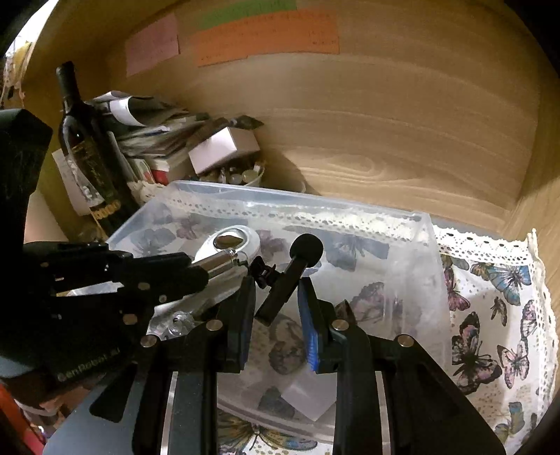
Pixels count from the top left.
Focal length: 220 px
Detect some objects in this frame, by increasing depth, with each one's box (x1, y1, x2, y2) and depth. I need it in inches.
white small box: [281, 364, 337, 421]; 4.7 in
white paper piece: [109, 97, 145, 127]; 7.3 in
white plastic device: [194, 225, 260, 264]; 7.4 in
clear plastic container: [109, 181, 450, 442]; 7.9 in
white small box: [189, 127, 260, 174]; 9.3 in

